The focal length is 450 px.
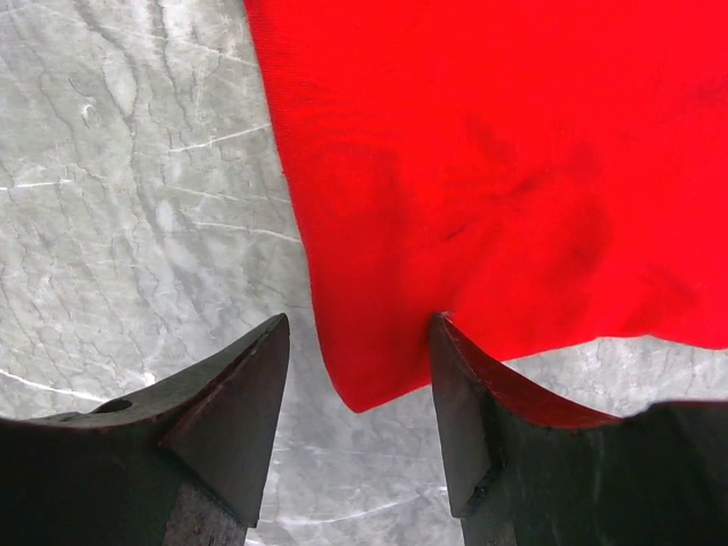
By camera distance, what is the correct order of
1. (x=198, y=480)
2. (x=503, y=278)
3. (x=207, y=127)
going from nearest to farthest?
1. (x=198, y=480)
2. (x=207, y=127)
3. (x=503, y=278)

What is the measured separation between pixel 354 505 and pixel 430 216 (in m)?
0.14

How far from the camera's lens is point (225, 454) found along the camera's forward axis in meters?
0.09

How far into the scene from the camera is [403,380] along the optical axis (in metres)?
0.17

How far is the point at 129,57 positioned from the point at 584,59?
0.13m

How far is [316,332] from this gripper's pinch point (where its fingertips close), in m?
0.02

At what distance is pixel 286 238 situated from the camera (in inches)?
5.78

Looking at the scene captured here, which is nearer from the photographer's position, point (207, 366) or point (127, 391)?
point (207, 366)

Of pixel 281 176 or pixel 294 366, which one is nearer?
pixel 281 176

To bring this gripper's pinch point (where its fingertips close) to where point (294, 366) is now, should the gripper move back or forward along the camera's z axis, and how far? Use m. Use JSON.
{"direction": "forward", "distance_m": 0.019}

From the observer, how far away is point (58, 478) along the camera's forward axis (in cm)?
4.7

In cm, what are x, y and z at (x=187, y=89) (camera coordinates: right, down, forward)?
(-5.3, -5.1, 12.6)

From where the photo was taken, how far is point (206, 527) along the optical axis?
8.1 centimetres

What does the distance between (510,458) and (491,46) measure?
0.353 feet

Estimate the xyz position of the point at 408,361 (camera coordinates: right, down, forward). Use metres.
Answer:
(0.013, 0.033, 0.164)

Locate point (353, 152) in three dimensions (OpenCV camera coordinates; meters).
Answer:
(-0.006, -0.035, 0.132)

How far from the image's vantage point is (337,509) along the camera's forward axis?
203mm

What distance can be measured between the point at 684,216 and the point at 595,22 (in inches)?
2.81

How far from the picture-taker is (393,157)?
0.13 metres

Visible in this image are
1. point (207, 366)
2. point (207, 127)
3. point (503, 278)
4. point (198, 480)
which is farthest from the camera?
point (503, 278)

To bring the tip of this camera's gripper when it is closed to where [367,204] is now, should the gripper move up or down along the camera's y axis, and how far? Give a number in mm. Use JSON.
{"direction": "up", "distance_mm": 39}

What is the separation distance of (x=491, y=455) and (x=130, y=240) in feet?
0.42

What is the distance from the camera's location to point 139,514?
0.06 m

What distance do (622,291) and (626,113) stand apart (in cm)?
6.1

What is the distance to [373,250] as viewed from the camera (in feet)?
0.47

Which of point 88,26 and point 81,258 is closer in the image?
point 88,26

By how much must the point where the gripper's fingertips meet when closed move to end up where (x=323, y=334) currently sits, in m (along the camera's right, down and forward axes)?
(-0.012, 0.004, 0.008)
